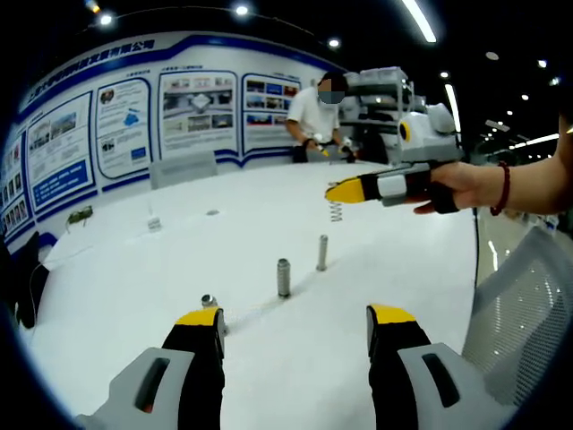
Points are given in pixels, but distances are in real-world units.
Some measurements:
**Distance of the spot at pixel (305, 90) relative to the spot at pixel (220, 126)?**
~1.13 meters.

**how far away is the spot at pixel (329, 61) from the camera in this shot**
~2.49 meters.

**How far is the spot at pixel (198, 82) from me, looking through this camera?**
~1.53 meters.

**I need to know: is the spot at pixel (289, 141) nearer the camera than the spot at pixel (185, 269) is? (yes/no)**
No.

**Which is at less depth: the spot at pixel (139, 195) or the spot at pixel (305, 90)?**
The spot at pixel (139, 195).

